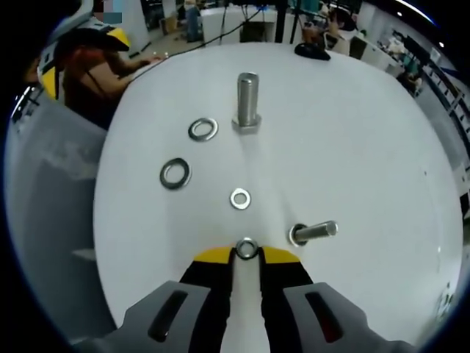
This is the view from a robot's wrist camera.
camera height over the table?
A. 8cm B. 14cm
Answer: B. 14cm
